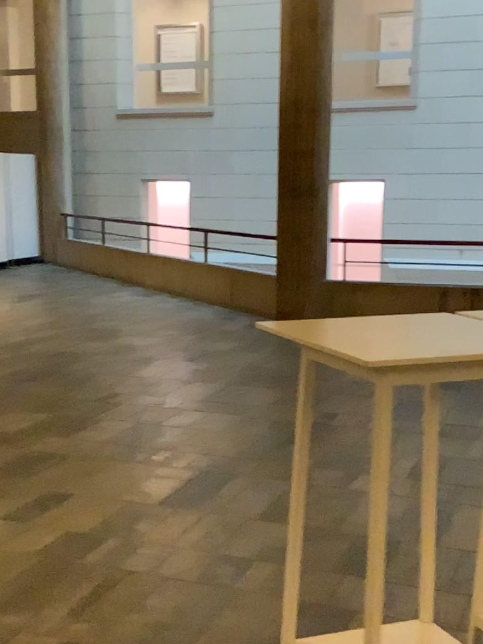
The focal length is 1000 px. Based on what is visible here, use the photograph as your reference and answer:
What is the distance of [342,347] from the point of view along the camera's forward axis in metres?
2.34

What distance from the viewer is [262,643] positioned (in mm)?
3345

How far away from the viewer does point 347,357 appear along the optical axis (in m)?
2.32

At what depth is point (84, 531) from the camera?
431 cm

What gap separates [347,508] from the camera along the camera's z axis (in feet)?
15.0
